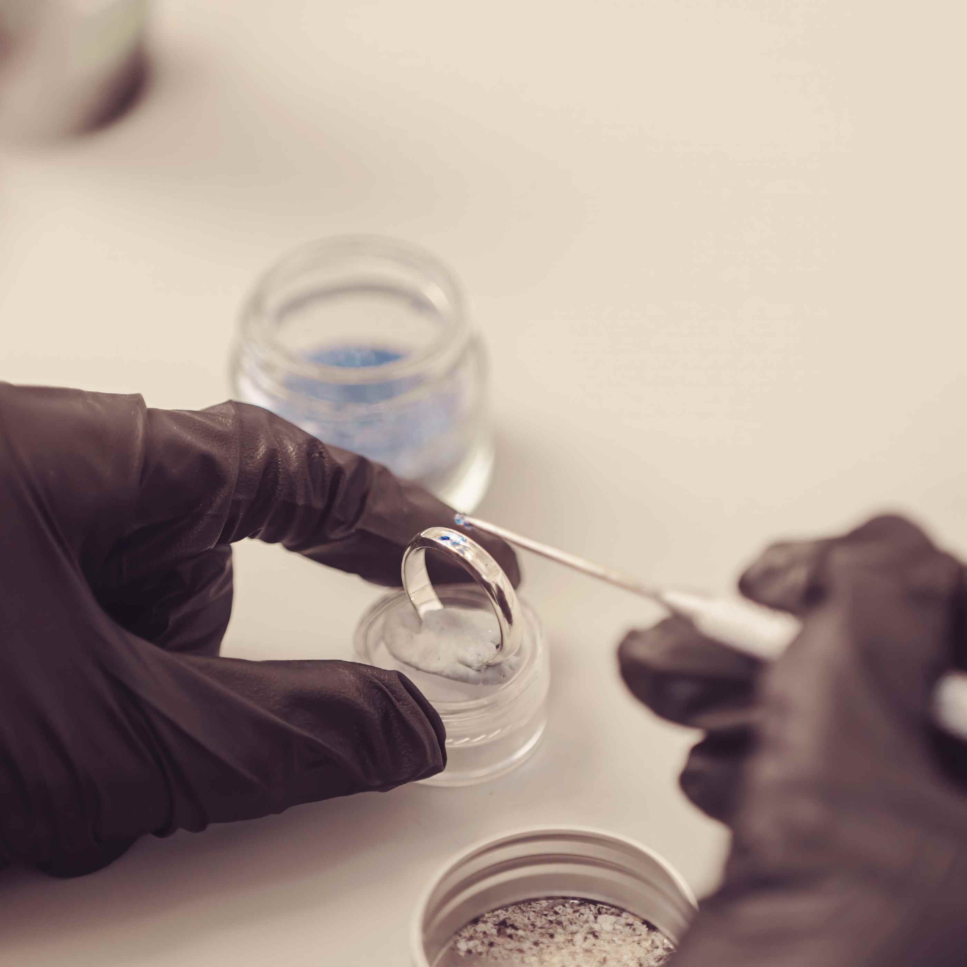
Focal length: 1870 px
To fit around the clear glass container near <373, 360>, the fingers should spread 33 millimeters.
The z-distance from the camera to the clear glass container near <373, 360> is 295 millimeters.
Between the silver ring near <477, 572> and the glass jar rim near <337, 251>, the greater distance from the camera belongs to the glass jar rim.
